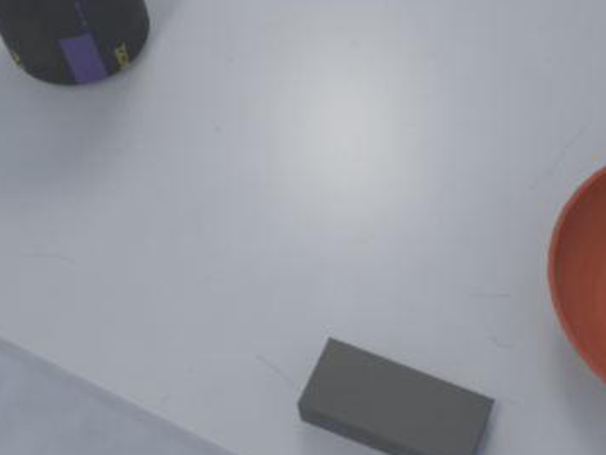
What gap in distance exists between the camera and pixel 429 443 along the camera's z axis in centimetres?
44.1

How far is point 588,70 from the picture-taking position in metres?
0.58

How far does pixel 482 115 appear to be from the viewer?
1.861 ft

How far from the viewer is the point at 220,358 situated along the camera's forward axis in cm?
49.9

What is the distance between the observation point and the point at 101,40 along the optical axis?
1.866 ft
